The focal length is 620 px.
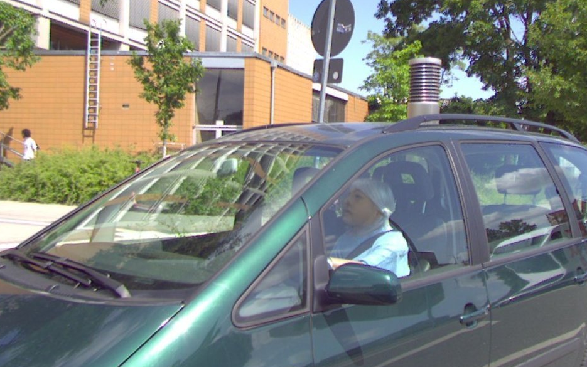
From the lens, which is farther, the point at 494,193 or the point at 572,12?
the point at 572,12

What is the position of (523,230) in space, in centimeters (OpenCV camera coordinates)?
(132, 26, 367)

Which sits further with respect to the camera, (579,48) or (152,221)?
(579,48)

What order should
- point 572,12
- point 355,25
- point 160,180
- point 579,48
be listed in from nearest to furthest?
point 160,180, point 355,25, point 579,48, point 572,12

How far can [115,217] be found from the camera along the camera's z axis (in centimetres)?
318

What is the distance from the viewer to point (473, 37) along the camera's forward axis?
3410cm

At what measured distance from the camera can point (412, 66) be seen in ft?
61.2

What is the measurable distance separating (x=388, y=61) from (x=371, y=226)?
18.7m

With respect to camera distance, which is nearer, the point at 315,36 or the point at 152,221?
the point at 152,221

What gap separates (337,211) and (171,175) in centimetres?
97

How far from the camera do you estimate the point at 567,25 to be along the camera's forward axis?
36.6 ft

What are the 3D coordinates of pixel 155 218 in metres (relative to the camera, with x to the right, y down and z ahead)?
(-0.74, 0.18, 3.30)

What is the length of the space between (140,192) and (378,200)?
1.26 m

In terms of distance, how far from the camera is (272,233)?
3949mm

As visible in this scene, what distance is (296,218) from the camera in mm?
3862

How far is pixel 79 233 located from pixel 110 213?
0.18 m

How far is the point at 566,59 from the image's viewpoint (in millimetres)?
11344

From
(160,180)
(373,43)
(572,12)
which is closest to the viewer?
(160,180)

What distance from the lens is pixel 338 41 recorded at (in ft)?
19.5

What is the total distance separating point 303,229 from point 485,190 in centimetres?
120

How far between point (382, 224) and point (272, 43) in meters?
55.3

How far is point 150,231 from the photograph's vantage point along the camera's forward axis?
332 centimetres

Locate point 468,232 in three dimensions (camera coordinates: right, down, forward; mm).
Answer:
(1075, 288, 3914)
